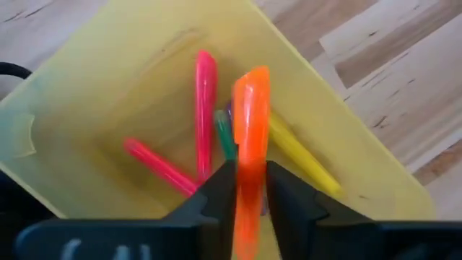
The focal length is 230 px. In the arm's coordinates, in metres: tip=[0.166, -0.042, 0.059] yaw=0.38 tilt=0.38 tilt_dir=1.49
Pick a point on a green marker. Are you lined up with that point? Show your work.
Green marker: at (221, 122)
Spot straight below the gripper: (254, 173)
Offset right in the picture ≈ -0.008 m
Offset up in the picture ≈ 0.025 m
Picture right, in the arm's axes = (cos(yaw), sin(yaw)) = (cos(0.38), sin(0.38)) = (0.929, 0.371)
Picture up, in the arm's axes = (-sin(yaw), cos(yaw)) = (-0.371, 0.929)
Move = offset right * picture right + offset up * picture up = -0.008 * (0.929, 0.371) + 0.025 * (-0.371, 0.929) = (-0.017, 0.020) m
Target = tip + move = (0.166, -0.042) + (-0.017, 0.020) = (0.149, -0.022) m
Distance to move = sqrt((-0.017)^2 + 0.020^2) = 0.026 m
Lined up (within 0.02 m)? 0.026 >= 0.02, so no
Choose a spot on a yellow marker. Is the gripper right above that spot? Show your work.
Yellow marker: at (281, 134)
Spot straight below the gripper: (254, 173)
Offset right in the picture ≈ 0.037 m
Offset up in the picture ≈ 0.017 m
Picture right, in the arm's axes = (cos(yaw), sin(yaw)) = (cos(0.38), sin(0.38)) = (0.929, 0.371)
Picture up, in the arm's axes = (-sin(yaw), cos(yaw)) = (-0.371, 0.929)
Move = offset right * picture right + offset up * picture up = 0.037 * (0.929, 0.371) + 0.017 * (-0.371, 0.929) = (0.028, 0.030) m
Target = tip + move = (0.166, -0.042) + (0.028, 0.030) = (0.194, -0.012) m
Distance to move = sqrt(0.028^2 + 0.030^2) = 0.041 m
Lined up (within 0.02 m)? 0.041 >= 0.02, so no
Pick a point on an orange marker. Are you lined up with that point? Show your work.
Orange marker: at (244, 115)
Spot straight below the gripper: (254, 173)
Offset right in the picture ≈ -0.007 m
Offset up in the picture ≈ 0.025 m
Picture right, in the arm's axes = (cos(yaw), sin(yaw)) = (cos(0.38), sin(0.38)) = (0.929, 0.371)
Picture up, in the arm's axes = (-sin(yaw), cos(yaw)) = (-0.371, 0.929)
Move = offset right * picture right + offset up * picture up = -0.007 * (0.929, 0.371) + 0.025 * (-0.371, 0.929) = (-0.016, 0.021) m
Target = tip + move = (0.166, -0.042) + (-0.016, 0.021) = (0.150, -0.021) m
Distance to move = sqrt((-0.016)^2 + 0.021^2) = 0.026 m
Lined up (within 0.02 m)? 0.026 >= 0.02, so no
